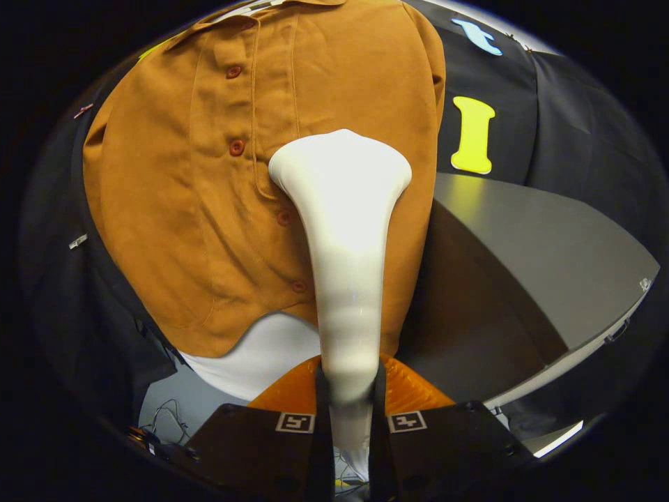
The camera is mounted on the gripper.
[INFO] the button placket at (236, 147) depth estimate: 15.4 cm
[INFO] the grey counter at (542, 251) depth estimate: 9.9 cm
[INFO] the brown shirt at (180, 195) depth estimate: 17.2 cm
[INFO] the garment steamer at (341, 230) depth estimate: 11.3 cm
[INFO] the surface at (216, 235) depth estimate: 18.8 cm
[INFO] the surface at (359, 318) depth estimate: 10.7 cm
